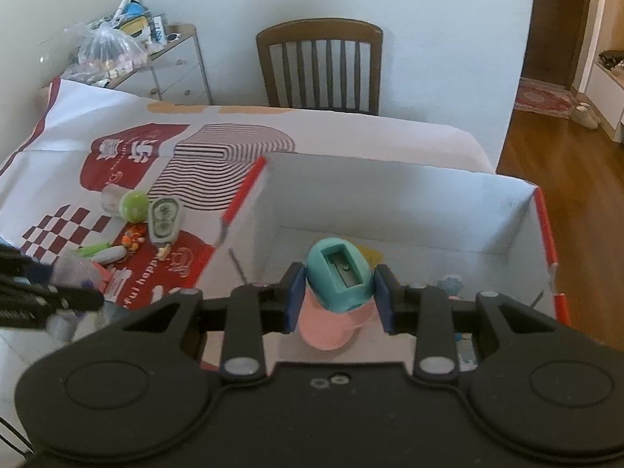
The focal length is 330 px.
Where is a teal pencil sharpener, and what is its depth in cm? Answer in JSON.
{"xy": [339, 274], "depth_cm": 13.1}
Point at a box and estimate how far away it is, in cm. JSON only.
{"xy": [474, 232], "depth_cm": 33.2}
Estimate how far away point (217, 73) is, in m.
1.285
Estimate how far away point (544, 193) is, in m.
1.488
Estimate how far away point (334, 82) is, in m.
1.217
